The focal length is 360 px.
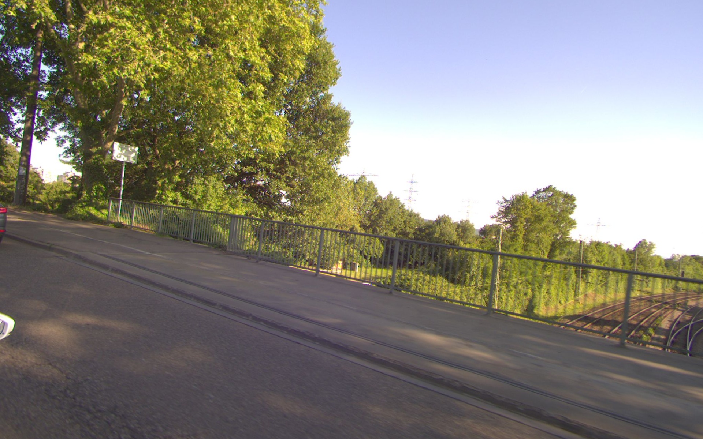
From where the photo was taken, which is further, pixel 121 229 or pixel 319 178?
pixel 319 178

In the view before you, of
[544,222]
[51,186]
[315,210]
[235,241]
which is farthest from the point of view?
[51,186]

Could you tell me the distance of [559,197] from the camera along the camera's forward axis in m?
58.4

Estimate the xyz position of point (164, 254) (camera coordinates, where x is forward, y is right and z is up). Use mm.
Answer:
(10007, -5222, -669)

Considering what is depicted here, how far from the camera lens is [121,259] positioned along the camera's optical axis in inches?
337

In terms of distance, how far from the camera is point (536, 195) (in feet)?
204

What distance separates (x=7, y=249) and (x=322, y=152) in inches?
879

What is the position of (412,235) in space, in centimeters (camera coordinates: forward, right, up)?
(6781, 1117, -112)

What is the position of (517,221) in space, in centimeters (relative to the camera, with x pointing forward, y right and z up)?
(5256, 2390, 112)

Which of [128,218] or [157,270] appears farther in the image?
[128,218]

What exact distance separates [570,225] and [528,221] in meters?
15.1

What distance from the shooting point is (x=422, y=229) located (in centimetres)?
6942

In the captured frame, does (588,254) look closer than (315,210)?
No

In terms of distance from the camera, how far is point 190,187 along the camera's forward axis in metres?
20.1

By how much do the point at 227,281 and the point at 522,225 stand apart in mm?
50900

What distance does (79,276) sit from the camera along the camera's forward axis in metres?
6.80

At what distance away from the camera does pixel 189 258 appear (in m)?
9.78

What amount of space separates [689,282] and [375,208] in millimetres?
56396

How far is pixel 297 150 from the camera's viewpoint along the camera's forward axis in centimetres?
2330

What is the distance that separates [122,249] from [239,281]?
4.74 m

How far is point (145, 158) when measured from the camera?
2546 cm

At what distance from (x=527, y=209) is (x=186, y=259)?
5072 cm

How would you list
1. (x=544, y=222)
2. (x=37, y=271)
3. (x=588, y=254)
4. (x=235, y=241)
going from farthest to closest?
(x=588, y=254)
(x=544, y=222)
(x=235, y=241)
(x=37, y=271)
